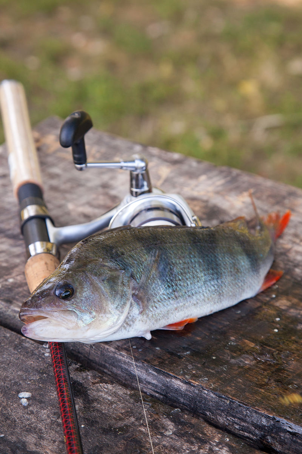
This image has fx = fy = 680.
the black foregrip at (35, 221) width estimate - 2.4 cm
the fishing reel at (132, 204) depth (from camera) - 57.7 cm
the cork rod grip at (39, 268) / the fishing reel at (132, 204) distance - 9.4 cm
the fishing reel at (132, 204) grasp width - 10.2 cm
